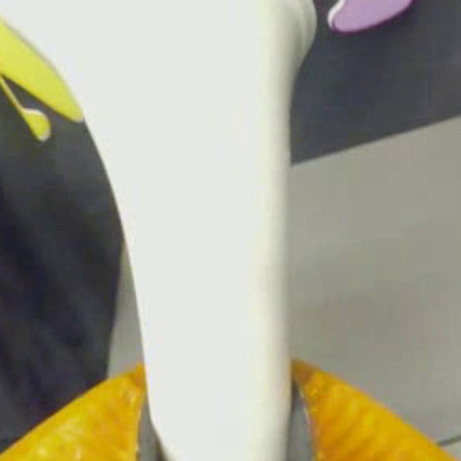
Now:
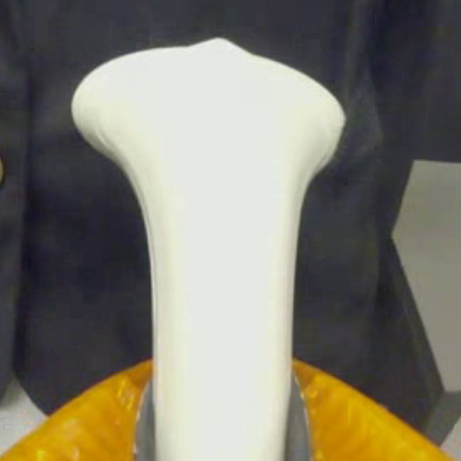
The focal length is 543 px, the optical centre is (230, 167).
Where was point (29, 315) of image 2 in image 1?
out of view
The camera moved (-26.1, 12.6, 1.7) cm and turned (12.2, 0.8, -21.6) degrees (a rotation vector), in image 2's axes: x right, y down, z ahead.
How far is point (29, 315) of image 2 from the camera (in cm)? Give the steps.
Same point in image 1: out of view, so can't triangulate
Estimated depth ≈ 28.3 cm
